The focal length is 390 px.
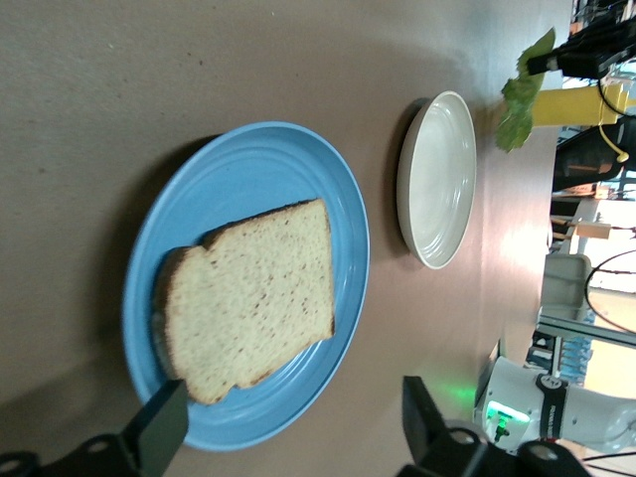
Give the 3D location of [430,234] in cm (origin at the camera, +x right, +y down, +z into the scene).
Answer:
(13.4, -1.1, 47.1)

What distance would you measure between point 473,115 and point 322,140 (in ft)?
1.288

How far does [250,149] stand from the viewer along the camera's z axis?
229mm

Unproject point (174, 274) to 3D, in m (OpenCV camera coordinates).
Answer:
(-0.074, 0.016, 0.194)

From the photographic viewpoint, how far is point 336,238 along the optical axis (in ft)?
1.025

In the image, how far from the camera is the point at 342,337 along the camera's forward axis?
31.5cm

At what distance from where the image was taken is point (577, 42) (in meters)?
0.516

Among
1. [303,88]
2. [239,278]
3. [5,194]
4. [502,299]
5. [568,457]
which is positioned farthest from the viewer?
[502,299]

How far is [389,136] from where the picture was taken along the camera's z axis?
0.372m

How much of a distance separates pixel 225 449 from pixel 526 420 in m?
0.762

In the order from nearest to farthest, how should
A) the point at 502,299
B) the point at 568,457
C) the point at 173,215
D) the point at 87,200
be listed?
the point at 568,457 → the point at 87,200 → the point at 173,215 → the point at 502,299

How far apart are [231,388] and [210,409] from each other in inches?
0.71

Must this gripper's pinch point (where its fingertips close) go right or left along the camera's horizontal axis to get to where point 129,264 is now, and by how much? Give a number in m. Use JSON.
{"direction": "left", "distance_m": 0.075}

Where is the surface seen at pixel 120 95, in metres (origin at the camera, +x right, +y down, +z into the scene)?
(-0.092, -0.067, 0.175)

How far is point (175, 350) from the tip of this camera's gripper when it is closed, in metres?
0.074

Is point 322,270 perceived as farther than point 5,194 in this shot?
Yes

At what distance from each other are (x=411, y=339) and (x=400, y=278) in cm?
9.7

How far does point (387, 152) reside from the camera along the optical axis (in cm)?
37.2

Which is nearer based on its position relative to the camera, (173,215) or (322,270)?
(173,215)

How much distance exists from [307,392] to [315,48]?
0.824 ft

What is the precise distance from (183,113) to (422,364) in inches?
17.84

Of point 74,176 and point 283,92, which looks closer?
point 74,176

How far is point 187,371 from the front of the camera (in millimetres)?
206

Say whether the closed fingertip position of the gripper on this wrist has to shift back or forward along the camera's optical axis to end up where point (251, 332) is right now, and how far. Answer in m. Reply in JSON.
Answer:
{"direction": "forward", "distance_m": 0.074}

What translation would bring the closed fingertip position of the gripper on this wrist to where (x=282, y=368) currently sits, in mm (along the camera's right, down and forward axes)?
(-18, 28, 114)

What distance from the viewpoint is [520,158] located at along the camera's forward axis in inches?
33.14

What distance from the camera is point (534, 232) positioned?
111.7cm
